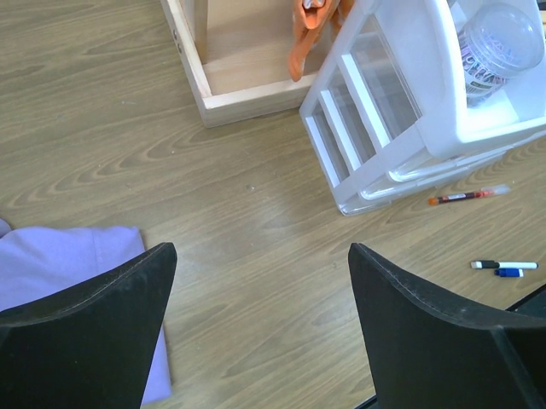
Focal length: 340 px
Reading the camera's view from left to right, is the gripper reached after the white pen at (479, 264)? No.
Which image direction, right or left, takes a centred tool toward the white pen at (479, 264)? Right.
